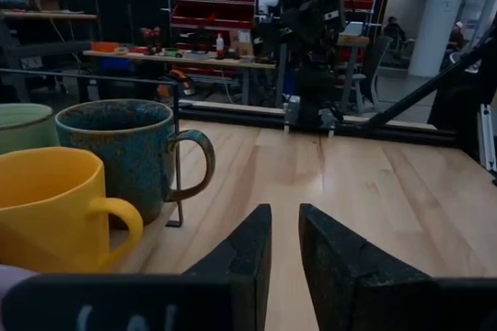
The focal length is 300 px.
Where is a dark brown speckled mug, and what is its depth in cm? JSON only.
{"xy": [117, 151], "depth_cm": 24.4}
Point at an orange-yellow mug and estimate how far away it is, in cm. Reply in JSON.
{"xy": [40, 207], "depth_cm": 17.4}
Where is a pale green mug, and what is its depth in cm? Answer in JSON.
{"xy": [7, 124], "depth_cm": 28.2}
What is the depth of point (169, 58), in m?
2.646
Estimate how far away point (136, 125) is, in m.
0.319
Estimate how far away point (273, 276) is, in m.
0.319
